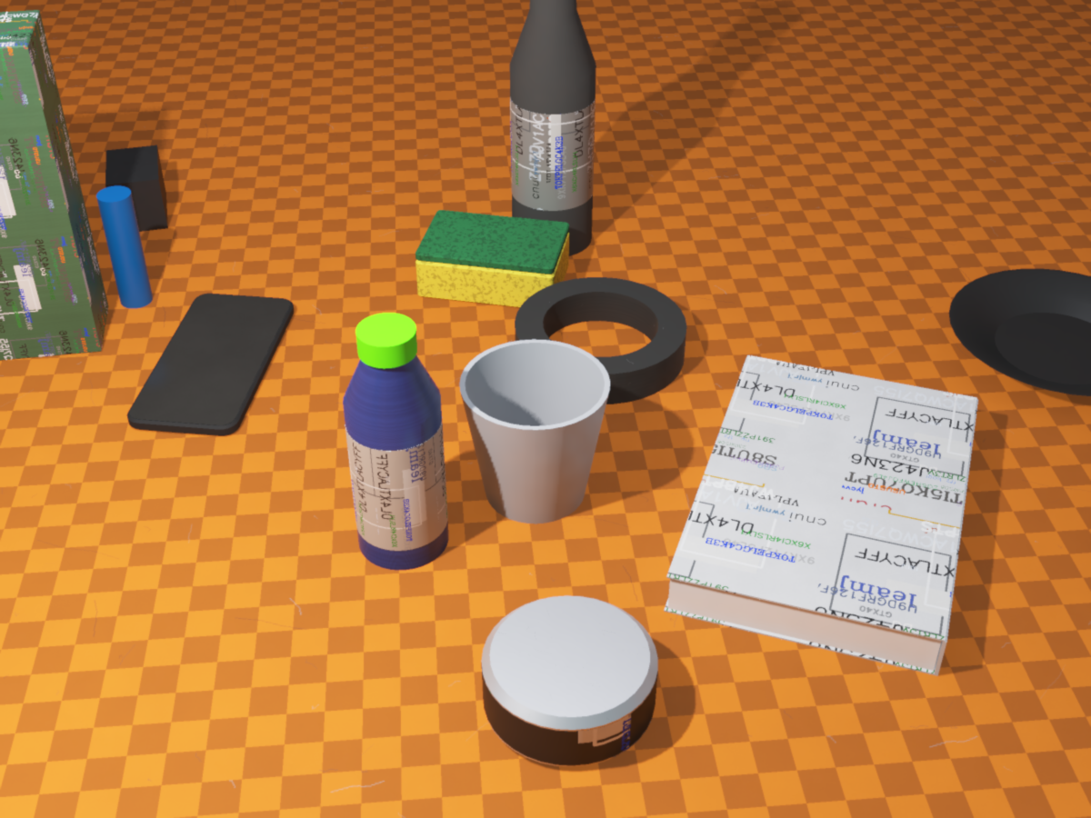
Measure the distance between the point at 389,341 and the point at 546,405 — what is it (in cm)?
15.4

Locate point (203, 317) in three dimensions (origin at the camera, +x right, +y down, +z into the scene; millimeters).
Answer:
(-233, -62, 930)

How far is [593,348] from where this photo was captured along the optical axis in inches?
36.06

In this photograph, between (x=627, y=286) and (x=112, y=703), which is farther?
(x=627, y=286)

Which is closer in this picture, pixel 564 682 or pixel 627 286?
pixel 564 682

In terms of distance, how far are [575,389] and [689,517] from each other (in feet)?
0.337

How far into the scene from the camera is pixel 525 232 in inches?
37.99

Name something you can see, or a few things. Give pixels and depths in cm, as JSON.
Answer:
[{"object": "bottle", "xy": [395, 447], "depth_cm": 69.6}, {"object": "cup", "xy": [535, 396], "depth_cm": 80.1}]

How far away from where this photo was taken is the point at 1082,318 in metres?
0.937

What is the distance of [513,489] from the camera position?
76.0 cm

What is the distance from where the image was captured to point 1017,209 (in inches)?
41.93

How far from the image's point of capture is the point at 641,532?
0.774m

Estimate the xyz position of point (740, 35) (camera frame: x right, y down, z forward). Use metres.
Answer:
(0.190, -0.365, 1.333)

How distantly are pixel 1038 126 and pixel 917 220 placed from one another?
212 millimetres

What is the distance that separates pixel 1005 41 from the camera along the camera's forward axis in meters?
1.324

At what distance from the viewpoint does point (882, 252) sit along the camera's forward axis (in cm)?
101.4

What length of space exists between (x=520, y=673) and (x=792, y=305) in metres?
0.413
